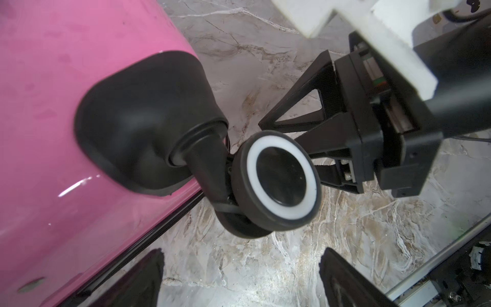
aligned with the wheel at <259, 186> within 0.015m?
=> no
Along the direction of approach, how far does the wheel at <259, 186> lie ahead of the tips?
=> approximately 0.009m
